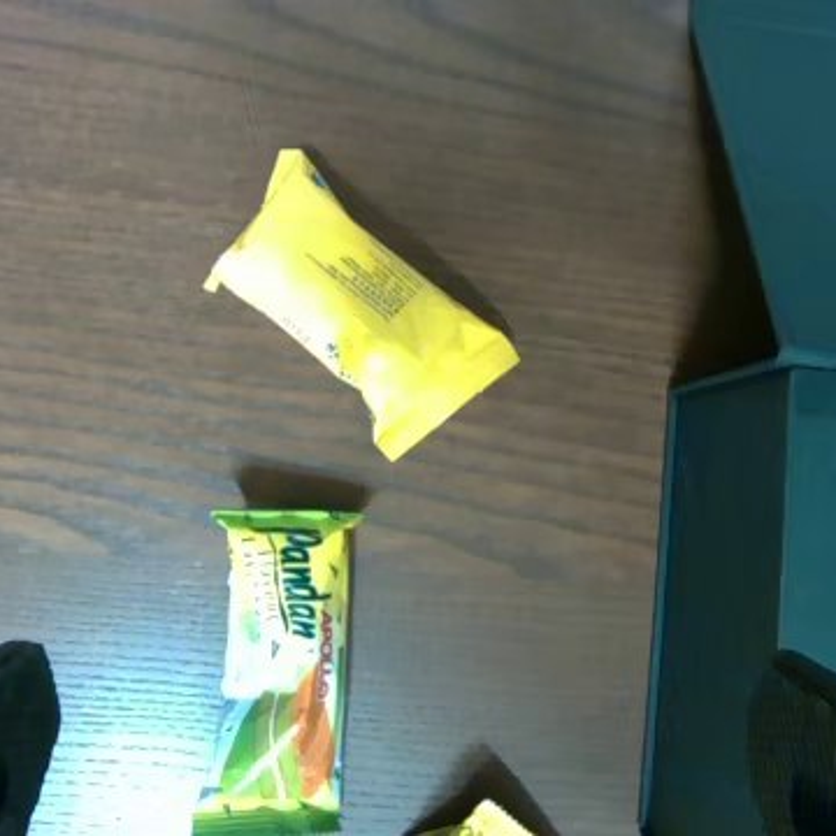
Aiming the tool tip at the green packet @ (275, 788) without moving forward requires 4.3 centimeters left and 16.6 centimeters down.
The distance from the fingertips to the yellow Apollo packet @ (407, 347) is 19.0 centimeters.
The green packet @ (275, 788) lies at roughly 27.0 centimeters from the camera.
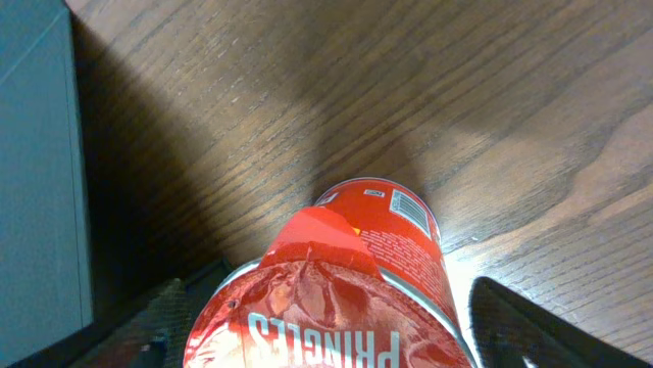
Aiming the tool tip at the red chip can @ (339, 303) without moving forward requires 0.4 centimeters right and 2.0 centimeters up.
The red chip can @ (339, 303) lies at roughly 6.8 centimeters from the camera.
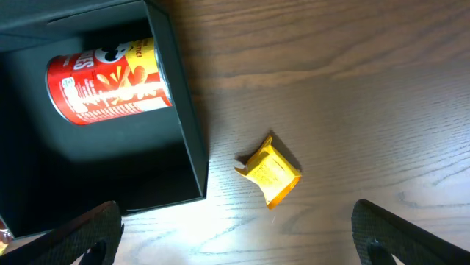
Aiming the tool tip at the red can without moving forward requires 10.9 centimeters left and 2.2 centimeters up.
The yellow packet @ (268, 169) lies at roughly 28.8 centimeters from the camera.
